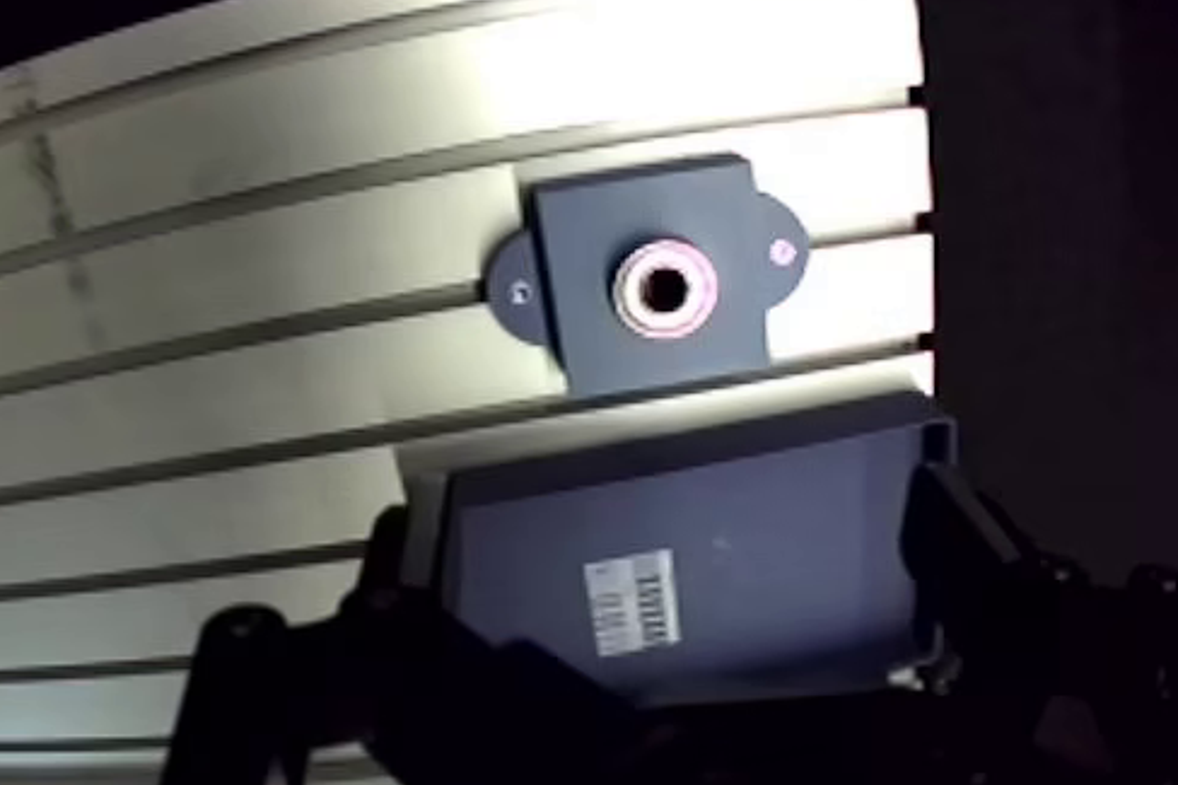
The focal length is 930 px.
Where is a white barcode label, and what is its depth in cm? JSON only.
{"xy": [636, 605], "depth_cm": 38.5}
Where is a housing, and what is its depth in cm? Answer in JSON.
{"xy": [580, 334], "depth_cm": 31.8}
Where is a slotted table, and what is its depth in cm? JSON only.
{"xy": [109, 286], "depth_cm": 33.0}
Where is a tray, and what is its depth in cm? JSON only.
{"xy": [785, 515], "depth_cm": 37.2}
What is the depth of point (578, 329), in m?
0.317
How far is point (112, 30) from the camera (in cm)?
29.5
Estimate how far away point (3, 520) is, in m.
0.368
